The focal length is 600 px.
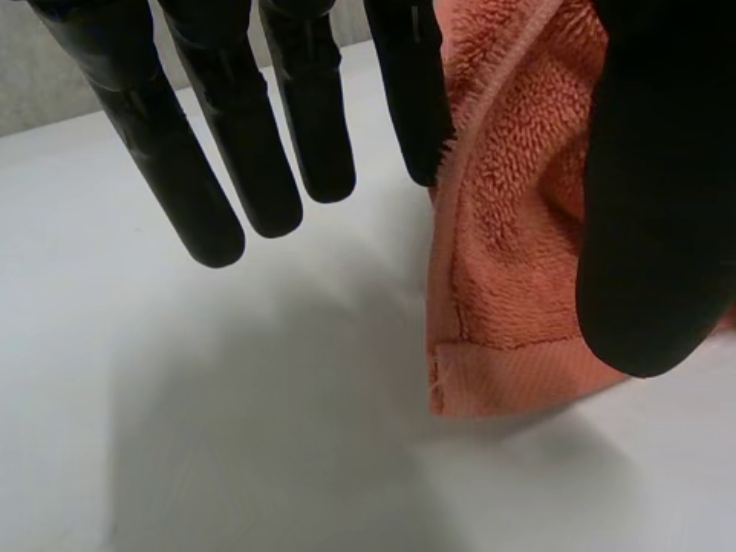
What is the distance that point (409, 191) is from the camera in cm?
40.5

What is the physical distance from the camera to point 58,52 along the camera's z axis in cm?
58.8

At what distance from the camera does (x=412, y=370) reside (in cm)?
28.1

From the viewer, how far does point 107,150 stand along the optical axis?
1.631 ft

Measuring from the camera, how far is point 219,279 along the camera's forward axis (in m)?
0.35

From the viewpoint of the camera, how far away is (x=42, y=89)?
596mm

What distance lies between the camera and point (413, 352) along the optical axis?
0.29 metres

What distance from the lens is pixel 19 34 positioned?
1.882ft
